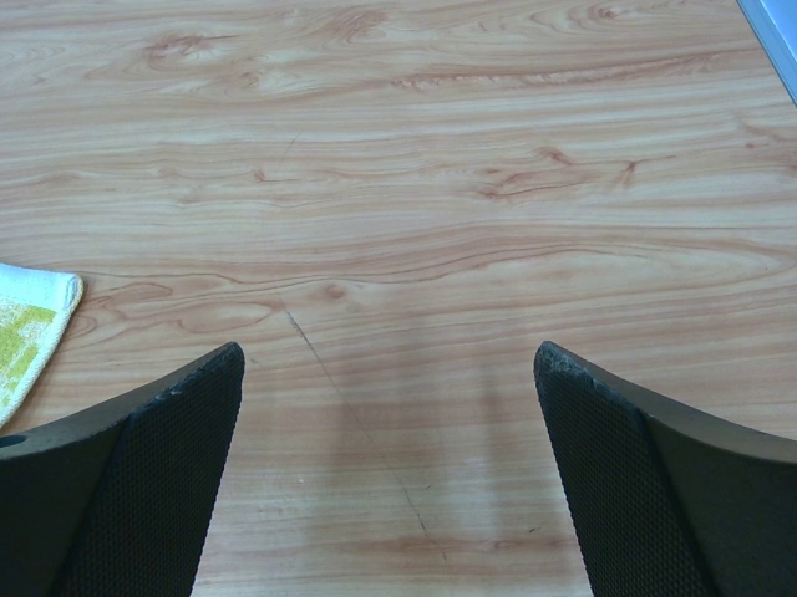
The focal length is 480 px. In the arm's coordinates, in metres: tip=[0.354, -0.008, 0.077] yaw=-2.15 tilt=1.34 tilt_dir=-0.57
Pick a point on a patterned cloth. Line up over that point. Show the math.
Patterned cloth: at (28, 326)
Where the gripper would land: (397, 411)
Gap right in the image ≈ -0.171 m
Gap up in the image ≈ 0.039 m
Image right, in the arm's axes = (cos(yaw), sin(yaw)) = (cos(-2.15), sin(-2.15)) = (-0.547, -0.837)
Image up, in the arm's axes = (-sin(yaw), cos(yaw)) = (0.837, -0.547)
Move = gap right × image right + gap up × image up = -0.171 × (-0.547, -0.837) + 0.039 × (0.837, -0.547) = (0.126, 0.122) m
Goal = tip + move = (0.354, -0.008) + (0.126, 0.122) = (0.480, 0.114) m
Length of the move = √(0.126² + 0.122²) = 0.175 m
Already lined up (within 0.02 m)? 0.175 ≥ 0.02, so no
